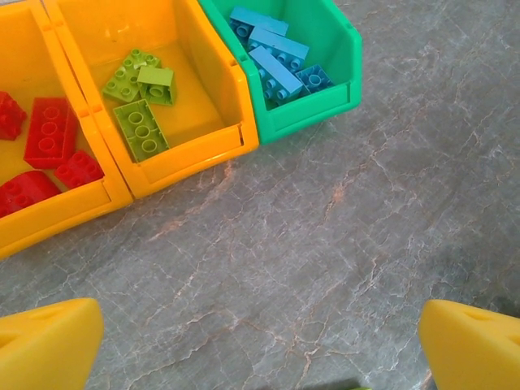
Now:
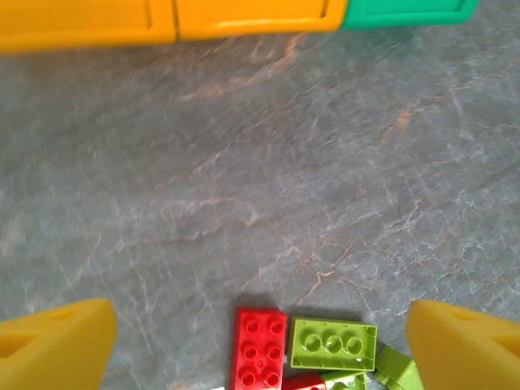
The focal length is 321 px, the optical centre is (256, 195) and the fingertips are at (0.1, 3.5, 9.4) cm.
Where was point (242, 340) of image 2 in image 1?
out of view
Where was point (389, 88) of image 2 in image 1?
[319, 172]
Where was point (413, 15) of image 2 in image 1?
[314, 117]
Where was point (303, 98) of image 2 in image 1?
[249, 206]
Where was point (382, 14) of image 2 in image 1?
[289, 125]
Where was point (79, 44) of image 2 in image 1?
[62, 229]
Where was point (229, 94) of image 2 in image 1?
[188, 223]
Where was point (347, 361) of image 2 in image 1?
out of view
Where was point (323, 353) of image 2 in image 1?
out of view
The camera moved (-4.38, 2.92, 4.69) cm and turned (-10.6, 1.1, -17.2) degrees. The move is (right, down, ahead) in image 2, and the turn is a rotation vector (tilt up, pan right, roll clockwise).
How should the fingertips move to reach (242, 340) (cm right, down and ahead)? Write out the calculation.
In image 1: out of view, so can't triangulate
Depth by eye: about 20.7 cm
Right of the camera = (x - centre x) * depth / focal length = (242 - 256) * 20.7 / 321 = -0.9 cm
Down from the camera = (y - centre y) * depth / focal length = (340 - 195) * 20.7 / 321 = 9.4 cm
Offset = (right, down, depth) - fingertips = (-0.9, 9.4, 20.7) - (0.1, 3.5, 9.4) = (-1.0, 5.9, 11.3) cm
Between the fingers? no
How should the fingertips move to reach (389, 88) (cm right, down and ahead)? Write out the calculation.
In image 1: (319, 172)
Lens distortion: small
With the camera's turn undone = (319, 172) rotated by (10.6, -1.1, 17.2) degrees = (327, 131)
Shift in x = 327 - 389 = -62 px
Pixels from centre = 327 - 256 = 71 px
Depth = (focal length * move right - pixels from centre * move ahead) / shift = (321 * (-4.38) - 71 * 4.69) / (-62) = (-1405.98 - 332.99) / (-62) = -1738.97 / (-62) = 28.0 cm
Right of the camera: about 11.8 cm
Down from the camera: about -9.4 cm
Offset = (right, down, depth) - fingertips = (11.8, -9.4, 28.0) - (0.1, 3.5, 9.4) = (11.7, -12.9, 18.6) cm
Between the fingers? no
